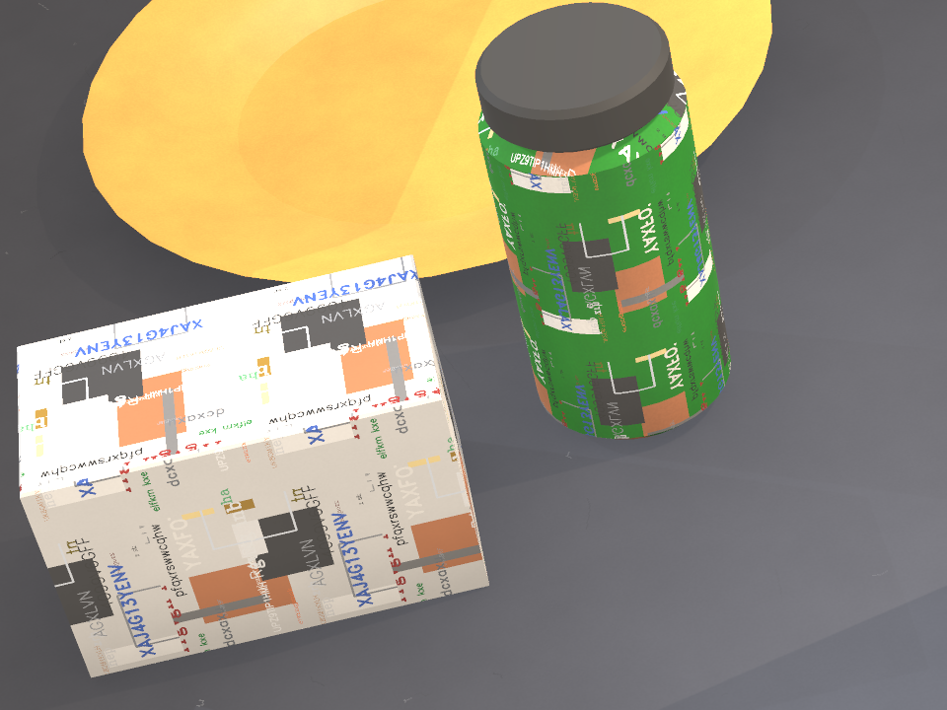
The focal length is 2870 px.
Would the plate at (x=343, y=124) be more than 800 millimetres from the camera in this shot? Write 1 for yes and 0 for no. 1
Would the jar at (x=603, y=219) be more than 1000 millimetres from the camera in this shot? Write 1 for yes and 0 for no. 0
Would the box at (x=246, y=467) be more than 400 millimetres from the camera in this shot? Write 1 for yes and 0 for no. 1
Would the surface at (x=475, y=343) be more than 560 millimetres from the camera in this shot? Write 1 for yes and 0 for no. 1
